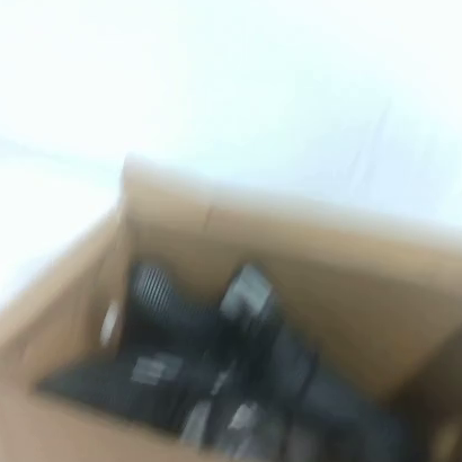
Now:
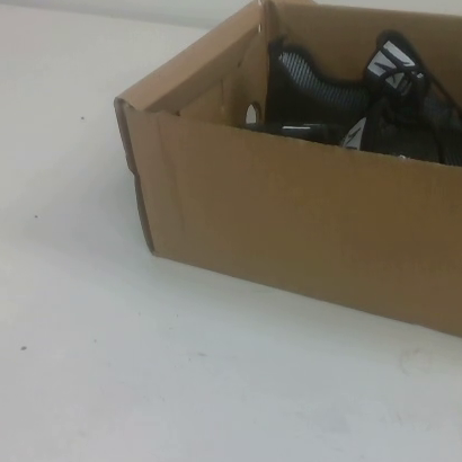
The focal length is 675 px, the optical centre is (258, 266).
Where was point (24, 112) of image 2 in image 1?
out of view
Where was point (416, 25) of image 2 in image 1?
[270, 258]
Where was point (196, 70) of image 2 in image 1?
[45, 304]
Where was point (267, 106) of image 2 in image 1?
[124, 323]
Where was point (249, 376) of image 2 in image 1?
out of view
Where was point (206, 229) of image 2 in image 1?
out of view
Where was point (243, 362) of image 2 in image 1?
out of view
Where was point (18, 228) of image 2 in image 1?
out of view
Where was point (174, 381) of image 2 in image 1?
out of view
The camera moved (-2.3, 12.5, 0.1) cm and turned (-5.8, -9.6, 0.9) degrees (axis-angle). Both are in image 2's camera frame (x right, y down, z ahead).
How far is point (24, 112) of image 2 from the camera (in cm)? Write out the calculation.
Match in image 1: out of view, so can't triangulate
Estimated depth ≈ 75.1 cm
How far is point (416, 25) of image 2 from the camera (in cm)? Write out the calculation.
Match in image 1: (270, 258)
Lens distortion: small
Without the rotation = (270, 258) rotated by (5.8, 9.6, -0.9) degrees = (384, 187)
Disparity in y = 187 - 25 = 162 px
Pixels from centre = 187 - 266 = -79 px
Depth = (focal length × move down - pixels from centre × move ahead) / disparity = (675 × 12.5 - (-79) × 0.1) / 162 = (8437.5 - (-7.9)) / 162 = 8445.4 / 162 = 52.1 cm
